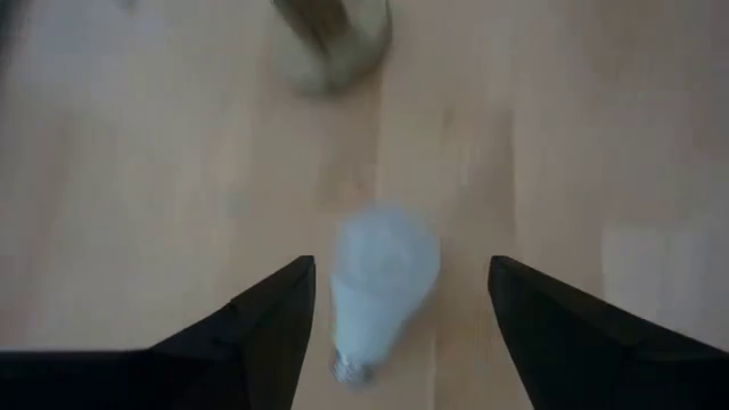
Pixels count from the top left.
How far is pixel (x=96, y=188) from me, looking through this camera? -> I'd say 32.3 cm.
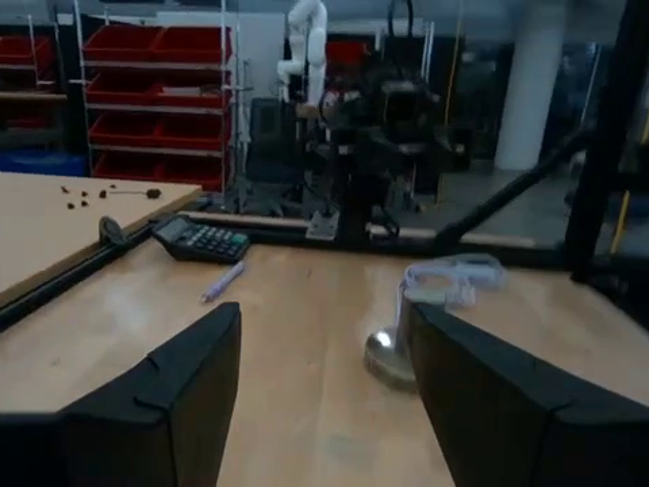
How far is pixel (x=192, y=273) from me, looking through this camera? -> I'd say 61.8 cm.
